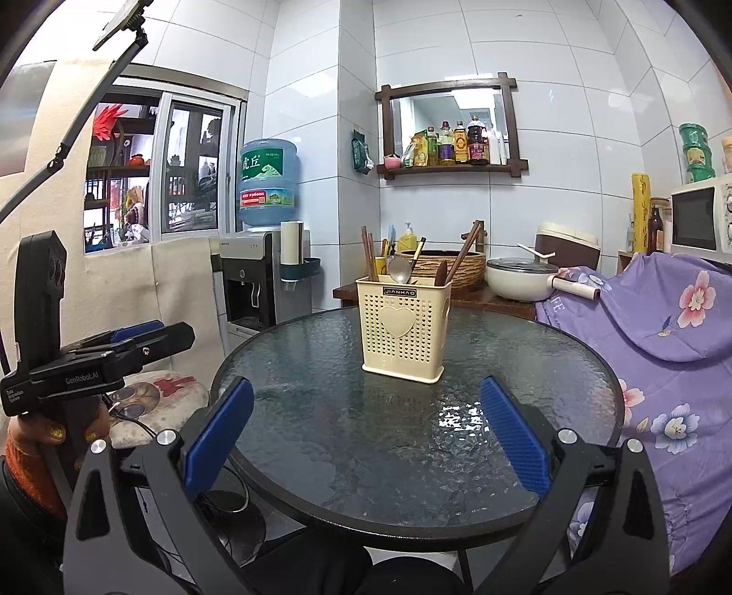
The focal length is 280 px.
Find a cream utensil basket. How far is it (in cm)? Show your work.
Location: (402, 319)
Edge pixels: (361, 326), (445, 331)
Size in the image = √((445 - 361)² + (331 - 326)²) = 84 px
True size ≈ 13.6 cm
Distance = focal length · true size / size in the image = 280 · 13.6 / 84 = 45.3 cm
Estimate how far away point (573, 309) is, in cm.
72.2
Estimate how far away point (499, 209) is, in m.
1.21
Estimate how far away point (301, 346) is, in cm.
58.6
